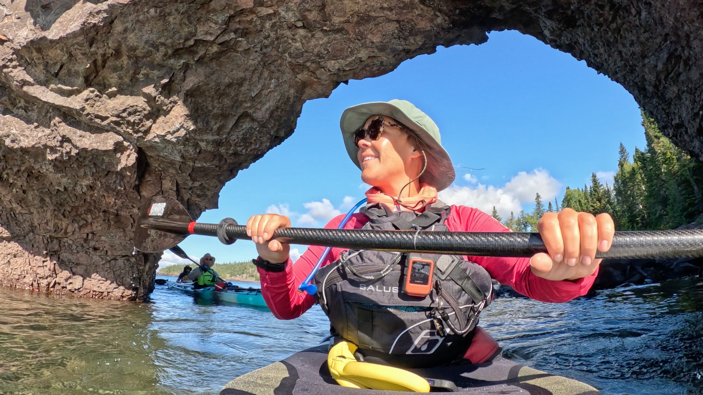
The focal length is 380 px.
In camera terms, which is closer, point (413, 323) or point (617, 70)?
point (413, 323)

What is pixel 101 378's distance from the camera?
2.75m

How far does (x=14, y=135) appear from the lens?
6969 millimetres

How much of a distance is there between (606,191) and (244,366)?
61054 mm

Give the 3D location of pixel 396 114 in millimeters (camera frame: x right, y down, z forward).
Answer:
(264, -486, 2252)

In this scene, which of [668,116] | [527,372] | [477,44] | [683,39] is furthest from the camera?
[477,44]

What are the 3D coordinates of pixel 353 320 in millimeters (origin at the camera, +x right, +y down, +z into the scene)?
(8, 605, 1887)

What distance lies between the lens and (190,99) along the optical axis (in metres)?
7.35

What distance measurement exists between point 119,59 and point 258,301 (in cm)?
669

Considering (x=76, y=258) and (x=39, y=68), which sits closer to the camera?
(x=39, y=68)

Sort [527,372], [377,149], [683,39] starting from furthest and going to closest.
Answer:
[683,39] → [377,149] → [527,372]

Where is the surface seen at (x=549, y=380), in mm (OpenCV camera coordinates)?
(846, 778, 1632)

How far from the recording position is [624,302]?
744cm

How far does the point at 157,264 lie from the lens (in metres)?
10.1

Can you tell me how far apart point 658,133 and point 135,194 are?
43.7 m

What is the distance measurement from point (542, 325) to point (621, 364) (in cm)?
258

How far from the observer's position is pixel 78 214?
8508mm

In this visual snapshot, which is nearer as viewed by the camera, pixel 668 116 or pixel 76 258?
pixel 668 116

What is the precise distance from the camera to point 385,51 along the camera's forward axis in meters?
7.68

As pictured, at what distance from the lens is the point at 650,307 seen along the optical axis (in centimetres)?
636

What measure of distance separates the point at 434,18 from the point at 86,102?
21.4 ft

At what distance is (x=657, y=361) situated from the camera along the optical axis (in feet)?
10.2

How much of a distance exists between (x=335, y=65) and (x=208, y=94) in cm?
257
